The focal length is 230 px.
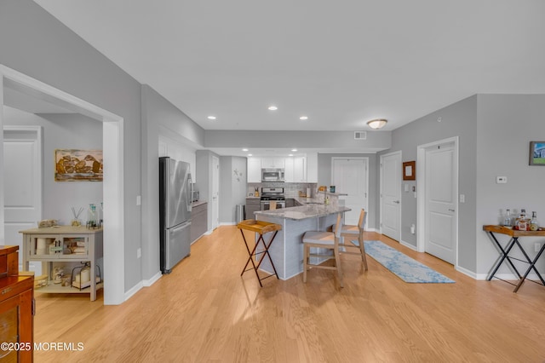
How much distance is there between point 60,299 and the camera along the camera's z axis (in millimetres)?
2689

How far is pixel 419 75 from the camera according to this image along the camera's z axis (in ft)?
8.82

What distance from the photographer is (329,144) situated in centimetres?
555

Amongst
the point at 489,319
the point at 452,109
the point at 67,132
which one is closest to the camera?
the point at 489,319

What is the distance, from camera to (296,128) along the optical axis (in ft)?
17.4

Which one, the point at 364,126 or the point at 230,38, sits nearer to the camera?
the point at 230,38

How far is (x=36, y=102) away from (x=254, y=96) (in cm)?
263

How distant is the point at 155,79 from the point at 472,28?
3.25 m

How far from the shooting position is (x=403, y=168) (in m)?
5.02

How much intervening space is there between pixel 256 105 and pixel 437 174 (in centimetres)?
347

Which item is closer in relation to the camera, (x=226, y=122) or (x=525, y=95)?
(x=525, y=95)

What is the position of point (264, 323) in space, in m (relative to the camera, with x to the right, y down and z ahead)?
(-0.08, 1.39, 2.24)

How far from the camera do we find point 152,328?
218cm

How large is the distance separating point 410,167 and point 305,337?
410 centimetres

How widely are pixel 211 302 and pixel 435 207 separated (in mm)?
4127

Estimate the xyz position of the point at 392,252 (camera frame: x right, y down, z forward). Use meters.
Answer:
(2.33, 1.37, 4.40)

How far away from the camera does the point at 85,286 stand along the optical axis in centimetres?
269

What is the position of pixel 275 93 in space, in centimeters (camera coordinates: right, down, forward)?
(4, -125, 323)

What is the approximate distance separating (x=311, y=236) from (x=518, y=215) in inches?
114

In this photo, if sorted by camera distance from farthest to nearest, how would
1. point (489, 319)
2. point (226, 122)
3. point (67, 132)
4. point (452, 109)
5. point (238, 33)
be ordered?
point (226, 122)
point (452, 109)
point (67, 132)
point (489, 319)
point (238, 33)

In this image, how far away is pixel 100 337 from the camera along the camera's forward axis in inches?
80.4

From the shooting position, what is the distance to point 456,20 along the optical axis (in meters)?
1.77

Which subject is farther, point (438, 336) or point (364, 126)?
point (364, 126)
